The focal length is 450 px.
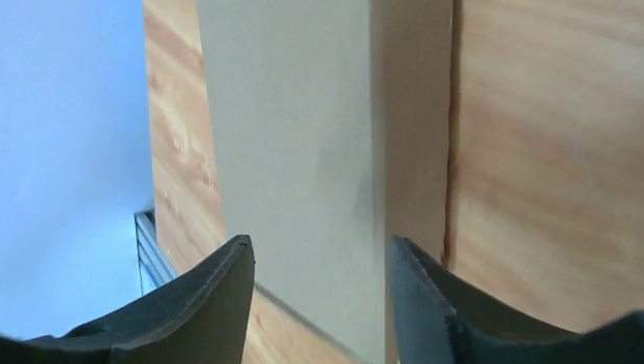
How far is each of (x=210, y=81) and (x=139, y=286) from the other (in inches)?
18.74

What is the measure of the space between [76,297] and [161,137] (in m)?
0.29

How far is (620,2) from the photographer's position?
11.4 cm

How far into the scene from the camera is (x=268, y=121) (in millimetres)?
193

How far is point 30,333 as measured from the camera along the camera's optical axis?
1.797 ft

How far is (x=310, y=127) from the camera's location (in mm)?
171

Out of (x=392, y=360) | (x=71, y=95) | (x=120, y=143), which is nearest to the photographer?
(x=392, y=360)

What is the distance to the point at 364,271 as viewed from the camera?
16.6 centimetres

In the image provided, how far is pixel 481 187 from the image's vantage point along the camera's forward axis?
158 mm

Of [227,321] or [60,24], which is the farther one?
[60,24]

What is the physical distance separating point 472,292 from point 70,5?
427 millimetres

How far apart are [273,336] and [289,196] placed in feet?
0.55

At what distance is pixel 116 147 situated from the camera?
0.48m

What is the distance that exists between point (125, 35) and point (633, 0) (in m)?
0.42

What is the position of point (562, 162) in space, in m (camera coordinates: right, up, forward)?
(0.073, 0.006, 0.134)

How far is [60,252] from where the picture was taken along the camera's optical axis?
0.51 meters

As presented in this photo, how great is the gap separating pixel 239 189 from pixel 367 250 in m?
0.09

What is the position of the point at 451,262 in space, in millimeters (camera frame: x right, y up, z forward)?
(52, -32, 176)

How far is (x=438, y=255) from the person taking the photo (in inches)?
6.74

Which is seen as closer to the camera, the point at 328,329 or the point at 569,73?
the point at 569,73

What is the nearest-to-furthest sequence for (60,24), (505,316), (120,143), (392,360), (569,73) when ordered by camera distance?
(505,316) < (569,73) < (392,360) < (60,24) < (120,143)

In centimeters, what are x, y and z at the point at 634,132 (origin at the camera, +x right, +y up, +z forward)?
(8.3, 1.3, 11.7)

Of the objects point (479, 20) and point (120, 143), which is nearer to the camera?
point (479, 20)
